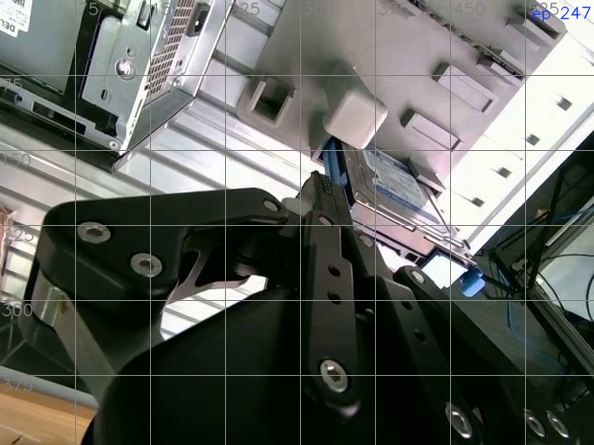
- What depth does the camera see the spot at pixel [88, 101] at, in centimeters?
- From where the picture was taken, the spot at pixel [88, 101] is about 18.4 centimetres away.
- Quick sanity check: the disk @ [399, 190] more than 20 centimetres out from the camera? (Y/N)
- Y
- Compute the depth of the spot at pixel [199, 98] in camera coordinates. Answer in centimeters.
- Seen from the camera, the spot at pixel [199, 98] lies at a depth of 34.6 centimetres.
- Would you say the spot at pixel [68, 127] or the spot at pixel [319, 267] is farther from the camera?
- Between the spot at pixel [319, 267] and the spot at pixel [68, 127], the one that lies farther from the camera is the spot at pixel [68, 127].
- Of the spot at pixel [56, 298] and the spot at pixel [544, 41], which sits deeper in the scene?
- Of the spot at pixel [56, 298] and the spot at pixel [544, 41], the one sitting further away is the spot at pixel [544, 41].
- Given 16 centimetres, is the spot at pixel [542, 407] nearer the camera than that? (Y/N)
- Y
